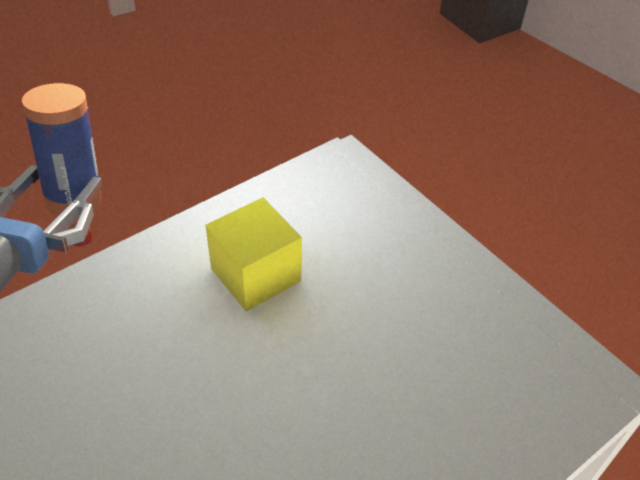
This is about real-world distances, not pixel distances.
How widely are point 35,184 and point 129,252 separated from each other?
205.4cm

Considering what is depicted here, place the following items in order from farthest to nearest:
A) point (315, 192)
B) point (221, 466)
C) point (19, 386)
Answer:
point (315, 192)
point (19, 386)
point (221, 466)

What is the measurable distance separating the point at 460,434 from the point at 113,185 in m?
2.106

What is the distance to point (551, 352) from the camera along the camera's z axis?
36.8 centimetres

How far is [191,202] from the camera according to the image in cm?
225.4

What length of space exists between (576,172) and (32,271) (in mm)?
2017

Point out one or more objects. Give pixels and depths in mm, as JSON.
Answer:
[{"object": "bottle", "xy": [61, 146], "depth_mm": 828}]

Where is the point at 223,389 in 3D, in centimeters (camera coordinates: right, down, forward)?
(-4.7, 7.3, 34.8)

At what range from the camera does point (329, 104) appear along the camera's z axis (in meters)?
2.608

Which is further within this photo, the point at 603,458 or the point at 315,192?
the point at 315,192

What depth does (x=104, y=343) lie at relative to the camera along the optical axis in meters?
0.364

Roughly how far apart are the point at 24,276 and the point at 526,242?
1.482 m

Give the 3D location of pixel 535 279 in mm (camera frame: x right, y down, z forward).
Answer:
(628, 115, 2087)

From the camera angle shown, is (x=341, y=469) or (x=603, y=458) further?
(x=603, y=458)

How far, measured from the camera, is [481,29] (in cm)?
285.3

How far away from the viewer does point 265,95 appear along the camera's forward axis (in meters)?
2.632

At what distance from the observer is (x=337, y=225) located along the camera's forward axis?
0.423 m

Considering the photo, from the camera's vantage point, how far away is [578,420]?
0.343m
